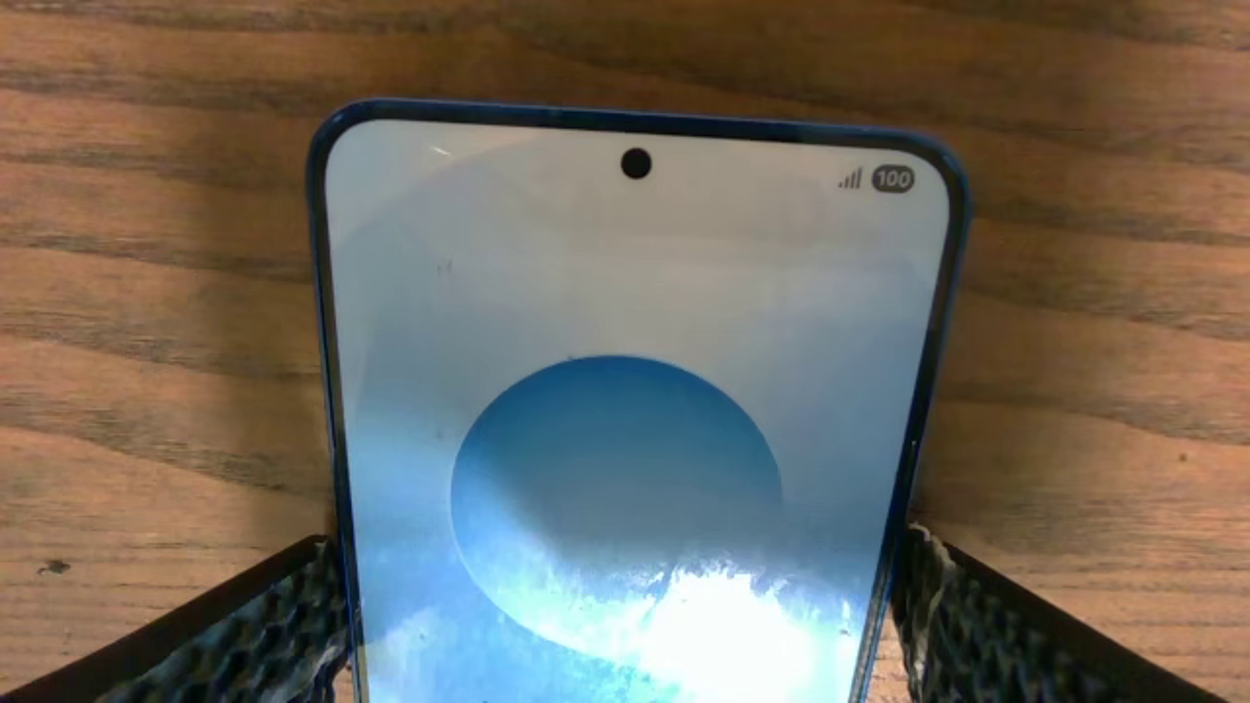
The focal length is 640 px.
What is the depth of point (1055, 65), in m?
0.074
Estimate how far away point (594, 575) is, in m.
0.085
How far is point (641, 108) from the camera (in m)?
0.075
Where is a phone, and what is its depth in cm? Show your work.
Pixel: (635, 291)
Opposite edges: (329, 401), (928, 401)
Span in the image = 928 - 329 = 599 px
Actual span ≈ 7.5 cm
Depth = focal length · actual span / span in the image = 640 · 7.5 / 599 = 8.0 cm
